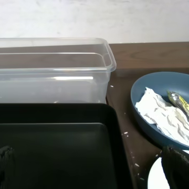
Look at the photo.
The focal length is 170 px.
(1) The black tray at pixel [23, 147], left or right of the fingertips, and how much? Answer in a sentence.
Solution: The side offset from the fingertips to the black tray at pixel [23, 147] works out to 4.0 inches left.
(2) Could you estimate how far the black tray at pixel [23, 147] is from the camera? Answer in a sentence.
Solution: The z-distance from the camera to the black tray at pixel [23, 147] is 10.5 inches.
